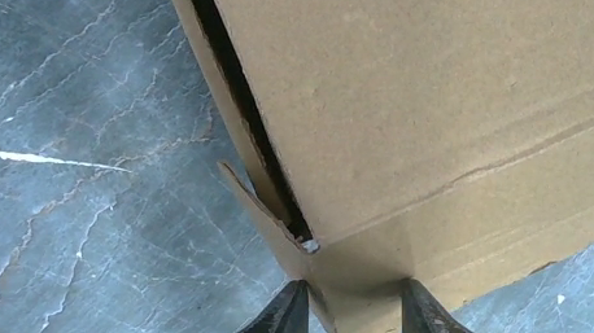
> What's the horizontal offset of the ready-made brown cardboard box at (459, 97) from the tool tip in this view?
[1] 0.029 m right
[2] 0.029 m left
1
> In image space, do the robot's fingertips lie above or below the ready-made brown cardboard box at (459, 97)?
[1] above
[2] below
2
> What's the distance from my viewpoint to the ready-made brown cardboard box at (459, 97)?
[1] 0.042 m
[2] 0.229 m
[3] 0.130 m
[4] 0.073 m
3
